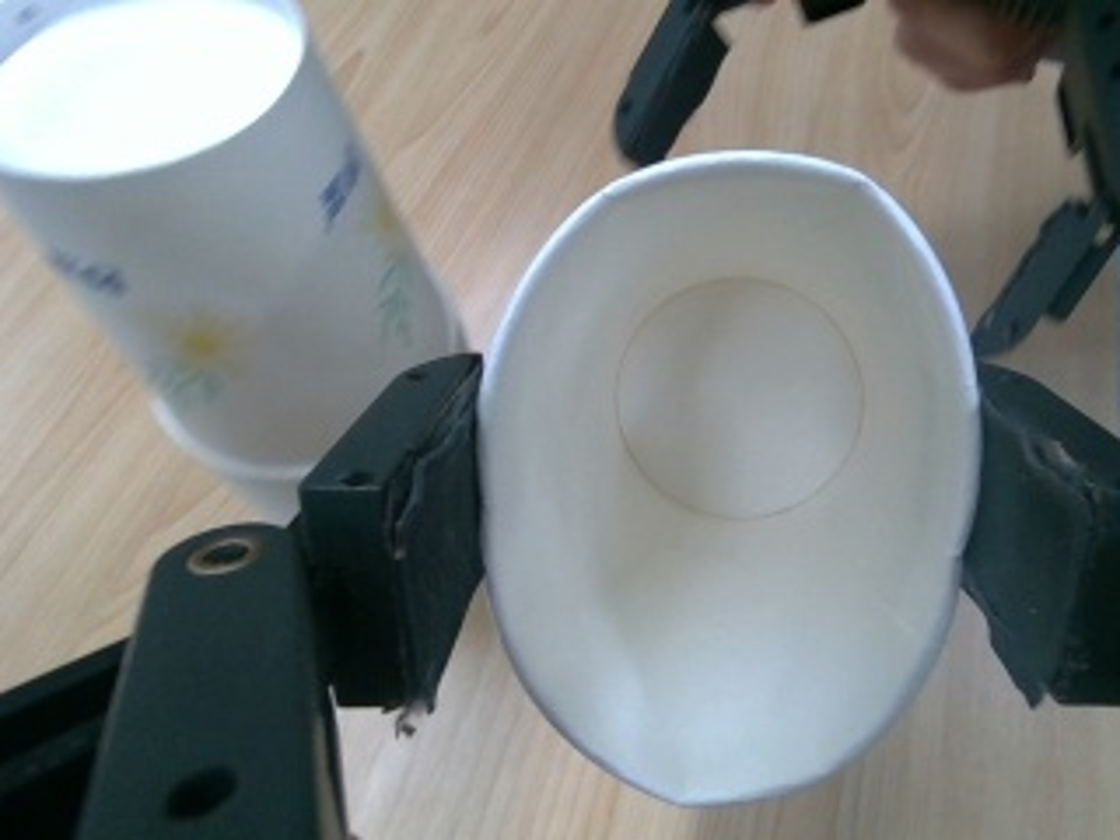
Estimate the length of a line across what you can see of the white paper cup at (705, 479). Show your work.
Actual span ~ 6.1 cm
Edges: (484, 479), (974, 479)
Span in the image = 974 - 484 = 490 px
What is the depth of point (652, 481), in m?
0.122
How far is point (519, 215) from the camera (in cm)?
33.9
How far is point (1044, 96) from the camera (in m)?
0.392
